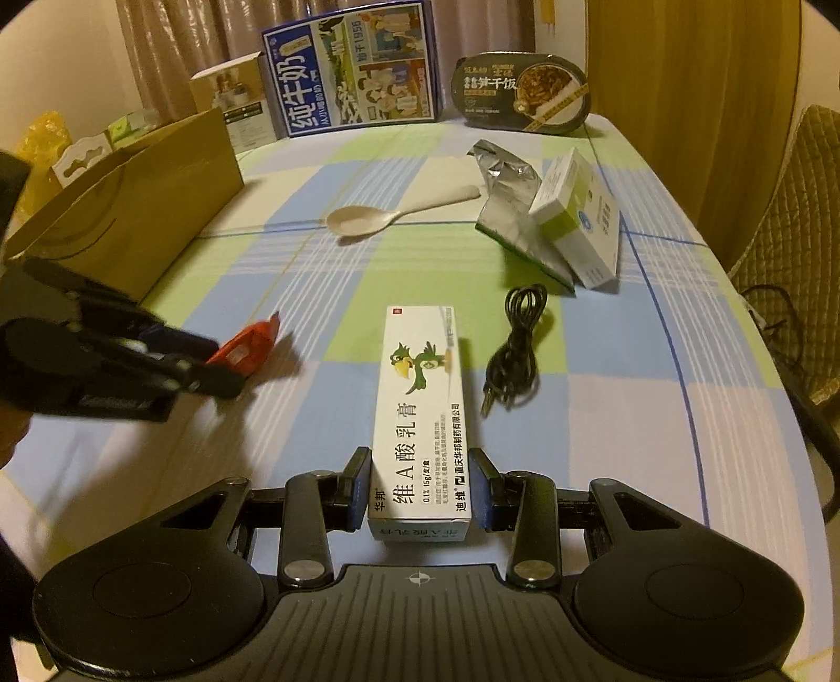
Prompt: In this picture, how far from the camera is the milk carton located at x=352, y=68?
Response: About 0.506 metres from the camera.

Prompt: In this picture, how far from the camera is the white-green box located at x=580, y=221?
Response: About 0.236 metres from the camera.

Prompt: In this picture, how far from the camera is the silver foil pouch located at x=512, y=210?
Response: About 0.252 metres from the camera.

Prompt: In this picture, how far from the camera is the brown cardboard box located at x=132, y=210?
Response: About 0.287 metres from the camera.

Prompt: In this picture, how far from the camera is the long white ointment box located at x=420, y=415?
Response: About 0.151 metres from the camera.

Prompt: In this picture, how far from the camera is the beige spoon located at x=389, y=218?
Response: About 0.357 metres from the camera.

